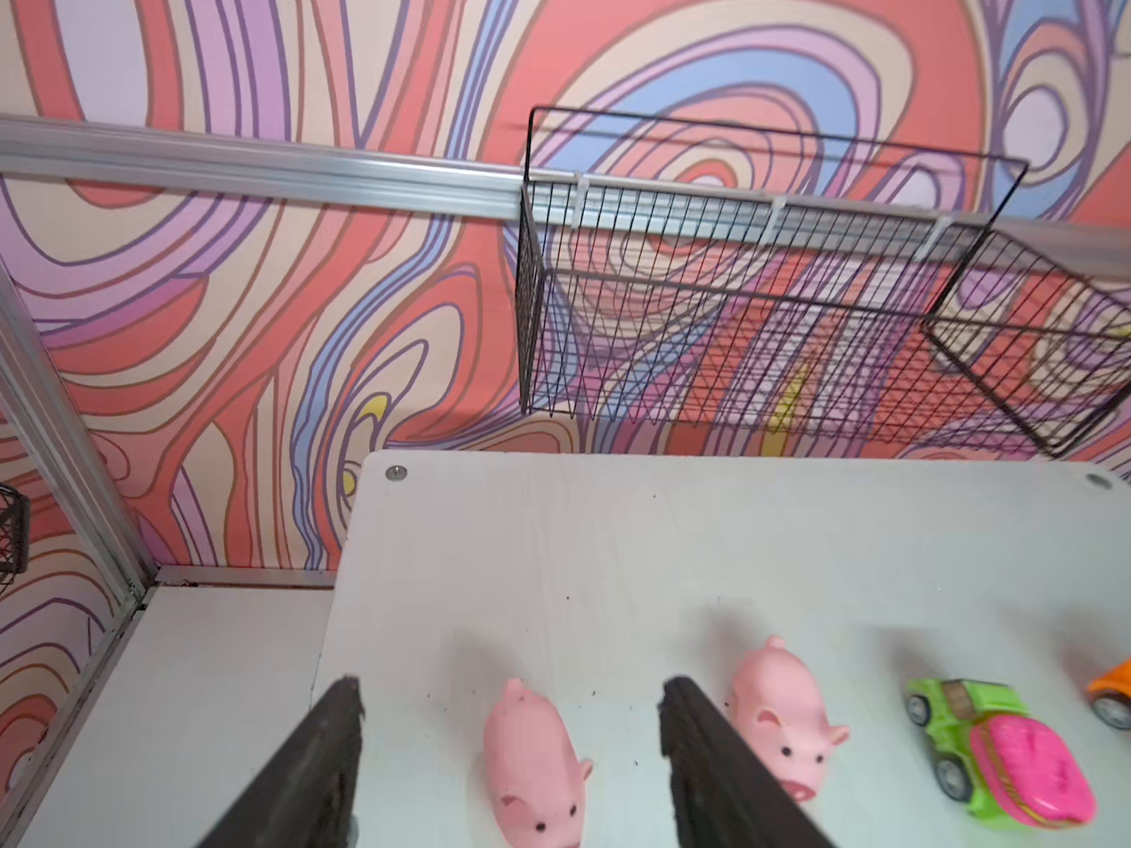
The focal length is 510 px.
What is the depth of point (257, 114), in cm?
37.5
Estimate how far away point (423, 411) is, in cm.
53.2
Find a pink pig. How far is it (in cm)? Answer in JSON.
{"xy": [535, 772], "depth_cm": 16.0}
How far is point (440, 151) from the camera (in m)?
0.394
